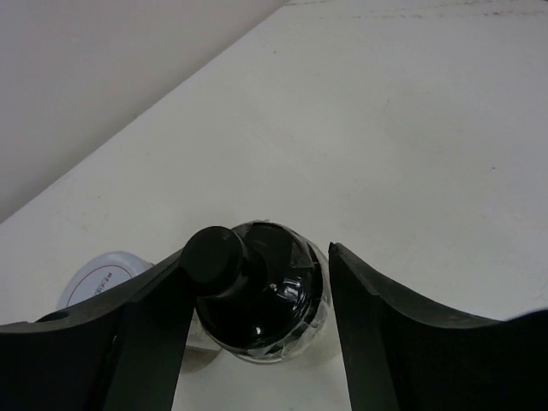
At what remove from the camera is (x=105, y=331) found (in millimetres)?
68

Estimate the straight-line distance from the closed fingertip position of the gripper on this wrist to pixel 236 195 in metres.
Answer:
0.15

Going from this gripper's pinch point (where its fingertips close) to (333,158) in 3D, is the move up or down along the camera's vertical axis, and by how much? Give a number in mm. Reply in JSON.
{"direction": "up", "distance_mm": 60}

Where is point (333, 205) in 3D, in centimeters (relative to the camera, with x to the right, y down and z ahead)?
(4.5, -0.2, 26.4)

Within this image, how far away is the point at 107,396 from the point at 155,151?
1.032 ft

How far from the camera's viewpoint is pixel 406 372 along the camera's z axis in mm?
61

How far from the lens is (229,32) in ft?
1.28

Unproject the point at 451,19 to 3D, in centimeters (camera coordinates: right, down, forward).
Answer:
(16.4, -17.6, 31.1)

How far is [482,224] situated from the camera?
8.82 inches

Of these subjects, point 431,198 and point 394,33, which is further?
point 394,33

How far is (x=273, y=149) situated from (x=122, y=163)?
0.17 metres

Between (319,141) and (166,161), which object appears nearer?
(319,141)

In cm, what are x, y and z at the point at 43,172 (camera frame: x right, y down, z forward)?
(-26.4, -4.0, 38.0)

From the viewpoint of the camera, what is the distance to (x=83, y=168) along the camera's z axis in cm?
37.7

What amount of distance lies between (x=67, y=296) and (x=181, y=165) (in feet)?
0.58

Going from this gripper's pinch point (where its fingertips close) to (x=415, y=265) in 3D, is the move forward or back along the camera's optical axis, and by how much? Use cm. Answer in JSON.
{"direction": "forward", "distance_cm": 7.7}

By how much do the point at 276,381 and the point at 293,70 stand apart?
28.3 centimetres

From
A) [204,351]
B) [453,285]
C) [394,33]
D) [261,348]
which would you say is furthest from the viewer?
[394,33]

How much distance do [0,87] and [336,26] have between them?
0.33 metres

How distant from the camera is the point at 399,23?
329 mm

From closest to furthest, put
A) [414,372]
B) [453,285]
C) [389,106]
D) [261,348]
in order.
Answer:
1. [414,372]
2. [261,348]
3. [453,285]
4. [389,106]

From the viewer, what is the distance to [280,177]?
29.1cm

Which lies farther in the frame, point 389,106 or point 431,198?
point 389,106

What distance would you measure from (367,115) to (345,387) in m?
0.21

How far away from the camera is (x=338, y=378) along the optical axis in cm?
21.1

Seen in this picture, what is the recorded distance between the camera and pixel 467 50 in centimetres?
29.0

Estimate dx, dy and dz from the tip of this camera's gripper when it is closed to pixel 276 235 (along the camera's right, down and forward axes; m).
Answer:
(0.005, -0.008, -0.010)
